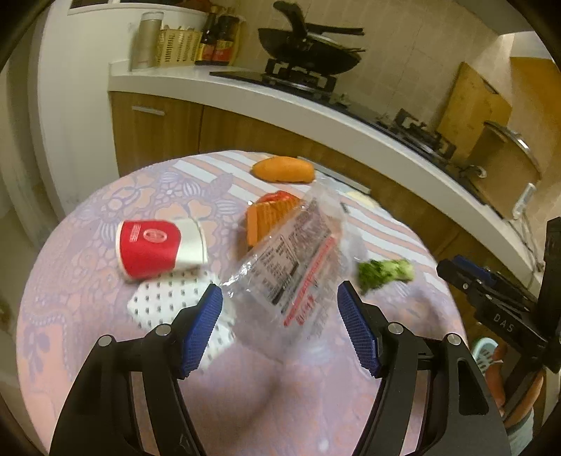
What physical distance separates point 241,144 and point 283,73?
10.97 inches

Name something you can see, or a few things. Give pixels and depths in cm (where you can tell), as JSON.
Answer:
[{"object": "orange bread roll", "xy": [284, 169], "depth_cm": 29.6}, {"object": "white dotted paper napkin", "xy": [171, 297], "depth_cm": 15.1}, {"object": "round tabletop", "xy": [87, 315]}]

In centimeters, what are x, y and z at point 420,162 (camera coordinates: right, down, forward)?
(24.7, -12.4, 30.8)

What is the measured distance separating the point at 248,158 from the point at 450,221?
405 millimetres

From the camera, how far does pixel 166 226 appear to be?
0.561 ft

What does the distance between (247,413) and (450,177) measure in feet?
1.685

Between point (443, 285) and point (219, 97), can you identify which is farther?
point (219, 97)

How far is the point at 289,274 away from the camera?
0.513 feet

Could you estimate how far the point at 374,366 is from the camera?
62 mm

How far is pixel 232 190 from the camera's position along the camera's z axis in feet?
0.901

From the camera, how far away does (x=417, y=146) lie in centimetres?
43.0

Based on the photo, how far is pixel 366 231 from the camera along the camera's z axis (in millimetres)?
297

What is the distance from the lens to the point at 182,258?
0.147 m

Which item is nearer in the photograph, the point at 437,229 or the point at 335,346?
the point at 335,346

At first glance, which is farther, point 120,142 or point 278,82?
point 120,142

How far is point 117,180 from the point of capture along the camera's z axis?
0.760 ft

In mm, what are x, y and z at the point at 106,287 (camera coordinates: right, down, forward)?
(-162, 51, 147)

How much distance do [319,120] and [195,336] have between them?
339 mm
